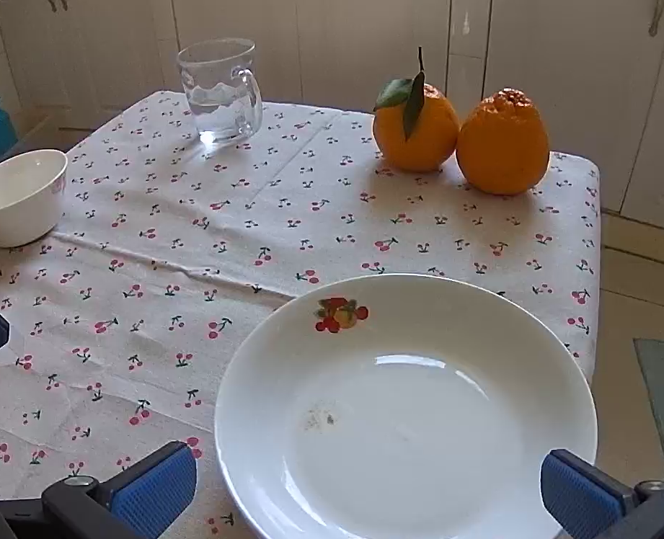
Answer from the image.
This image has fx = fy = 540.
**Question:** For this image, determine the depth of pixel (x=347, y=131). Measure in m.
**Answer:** Approx. 0.542 m.

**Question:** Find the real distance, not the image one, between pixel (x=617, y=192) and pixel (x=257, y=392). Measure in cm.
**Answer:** Approx. 114.7 cm.

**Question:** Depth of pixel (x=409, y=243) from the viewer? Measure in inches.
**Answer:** Approx. 15.8 in.

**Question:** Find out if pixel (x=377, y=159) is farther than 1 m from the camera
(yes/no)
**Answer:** No.

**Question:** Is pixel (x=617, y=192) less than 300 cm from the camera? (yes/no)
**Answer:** Yes.

